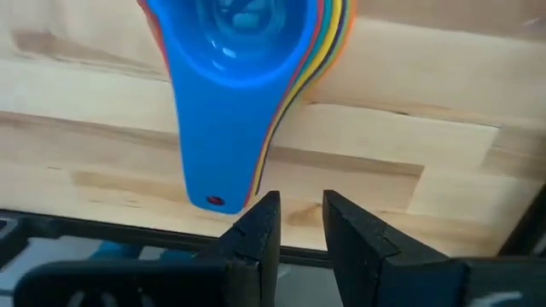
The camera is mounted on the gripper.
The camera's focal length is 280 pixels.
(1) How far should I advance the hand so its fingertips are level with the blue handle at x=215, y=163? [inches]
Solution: 0.9
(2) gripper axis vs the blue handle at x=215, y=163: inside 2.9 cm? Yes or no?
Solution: No
